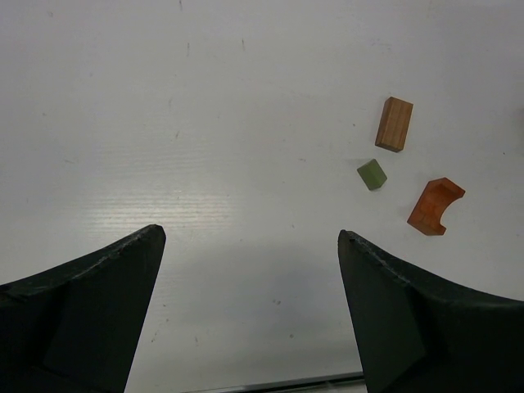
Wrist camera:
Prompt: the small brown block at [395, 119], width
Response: My estimate is 1.3 in.

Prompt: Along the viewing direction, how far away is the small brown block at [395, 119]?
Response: About 14.8 in from the camera.

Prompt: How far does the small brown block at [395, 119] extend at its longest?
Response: 2.4 in or so.

